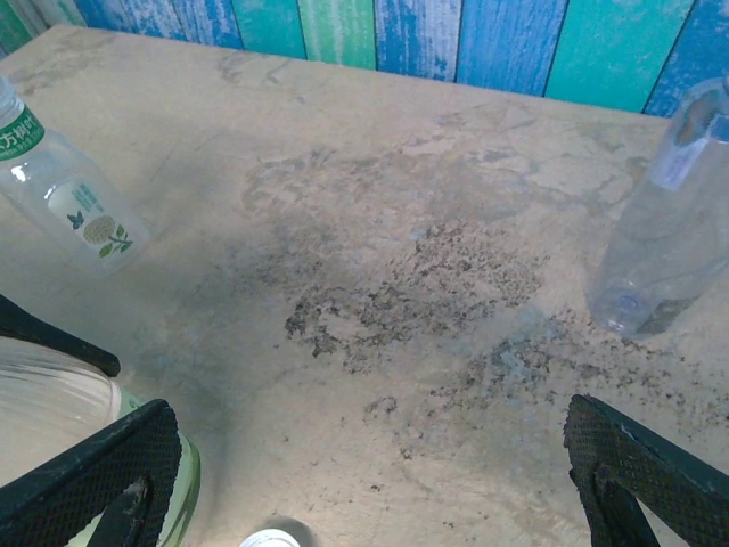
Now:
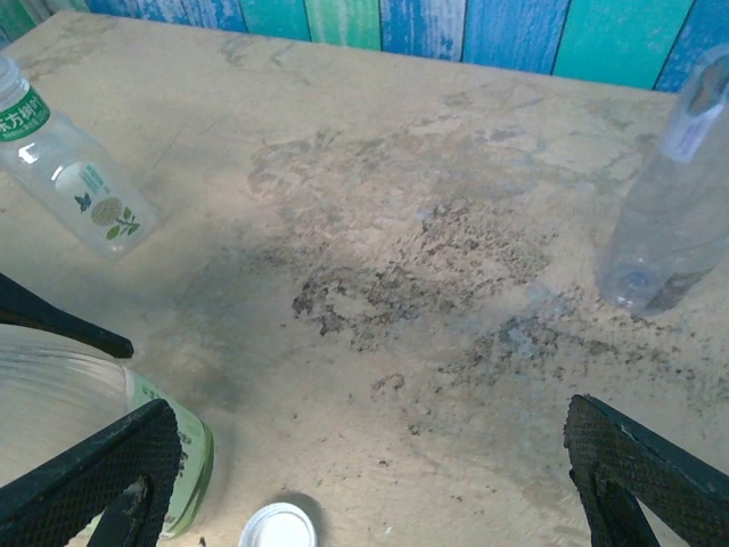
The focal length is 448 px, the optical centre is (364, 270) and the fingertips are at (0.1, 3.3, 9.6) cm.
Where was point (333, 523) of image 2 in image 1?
out of view
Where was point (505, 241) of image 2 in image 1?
[497, 262]
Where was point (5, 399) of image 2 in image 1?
out of view
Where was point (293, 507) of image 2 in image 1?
[283, 534]
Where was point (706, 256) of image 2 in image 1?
[695, 284]
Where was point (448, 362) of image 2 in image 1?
[440, 385]
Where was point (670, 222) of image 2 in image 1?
[659, 247]
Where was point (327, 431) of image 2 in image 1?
[319, 454]
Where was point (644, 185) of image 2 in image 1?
[634, 210]
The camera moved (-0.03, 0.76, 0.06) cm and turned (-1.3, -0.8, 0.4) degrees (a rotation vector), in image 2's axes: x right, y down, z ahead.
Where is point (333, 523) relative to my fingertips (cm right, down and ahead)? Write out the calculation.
In image 1: out of view, so can't triangulate
Depth ≈ 24.2 cm
Right of the camera = (x − centre x) × depth ÷ focal length = (333 − 364) × 24.2 ÷ 448 = -1.7 cm
Down from the camera = (y − centre y) × depth ÷ focal length = (523 − 270) × 24.2 ÷ 448 = 13.7 cm
From the fingertips = (right, down, depth) − fingertips = (-1.7, 13.7, 24.2) − (0.1, 3.3, 9.6) = (-1.8, 10.4, 14.6) cm
If I closed now, would that point be between the fingertips? no
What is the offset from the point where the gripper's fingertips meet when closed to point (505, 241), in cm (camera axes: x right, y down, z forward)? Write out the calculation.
In image 1: (497, 262)
Lens distortion: small
With the camera's turn undone = (497, 262) rotated by (1.3, 0.8, -0.4) degrees = (504, 251)
Parallax in y = 251 − 241 = 10 px
Pixels from centre = 251 − 270 = -19 px
Depth = (focal length × move down − pixels from centre × move ahead) ÷ parallax = (448 × 0.76 − (-19) × 0.06) ÷ 10 = (340.48 − (-1.14)) ÷ 10 = 341.62 ÷ 10 = 34.2 cm
Right of the camera = (x − centre x) × depth ÷ focal length = (505 − 364) × 34.2 ÷ 448 = 10.8 cm
Down from the camera = (y − centre y) × depth ÷ focal length = (241 − 270) × 34.2 ÷ 448 = -2.2 cm
From the fingertips = (right, down, depth) − fingertips = (10.8, -2.2, 34.2) − (0.1, 3.3, 9.6) = (10.7, -5.5, 24.6) cm
If I closed now, would that point be between the fingertips? no
